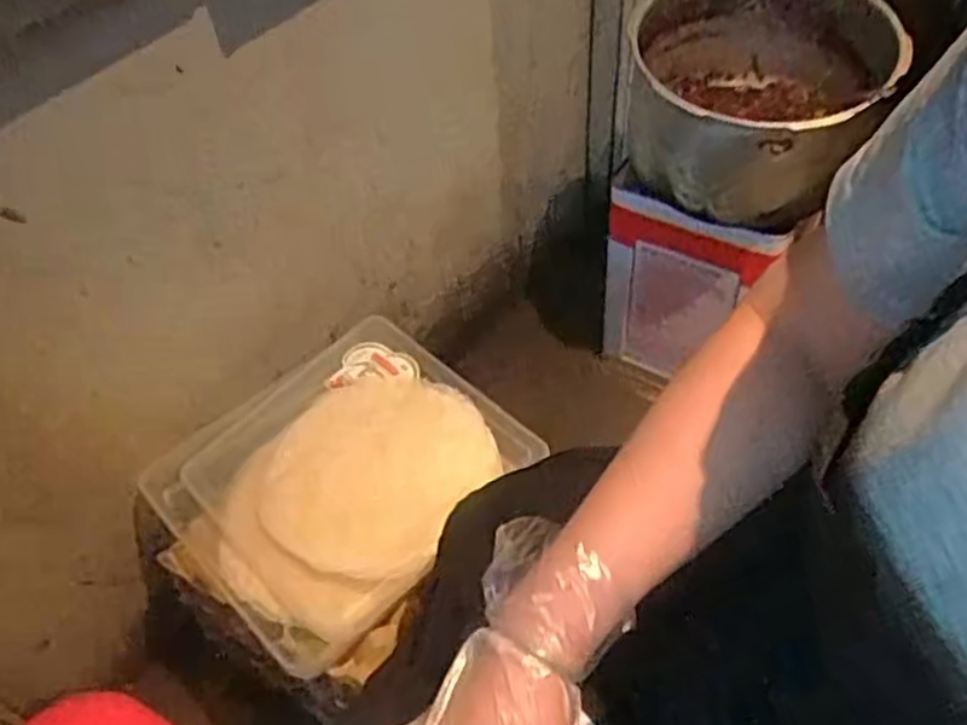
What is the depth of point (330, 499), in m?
0.882
